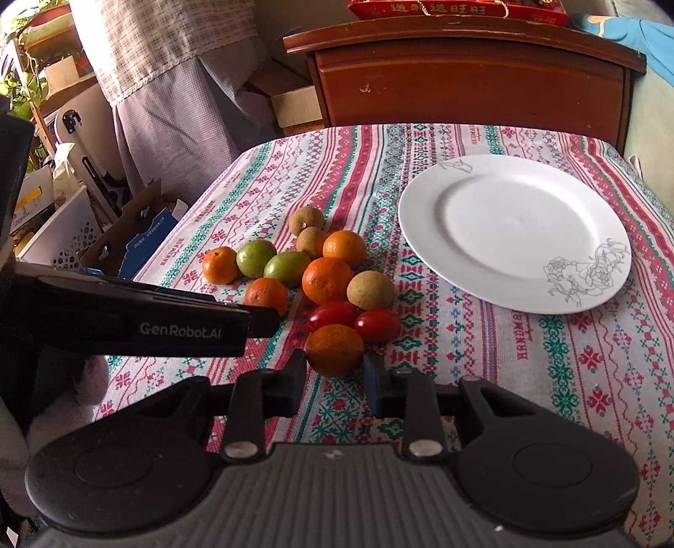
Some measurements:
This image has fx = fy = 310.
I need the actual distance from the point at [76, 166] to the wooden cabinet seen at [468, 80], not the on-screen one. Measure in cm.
Somewhere around 84.0 centimetres.
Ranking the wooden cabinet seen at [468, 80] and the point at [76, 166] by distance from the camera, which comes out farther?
The point at [76, 166].
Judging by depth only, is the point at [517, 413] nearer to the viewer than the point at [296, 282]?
yes
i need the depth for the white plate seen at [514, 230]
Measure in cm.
Approximately 22.0 centimetres.
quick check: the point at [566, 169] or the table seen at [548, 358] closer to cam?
That would be the table seen at [548, 358].
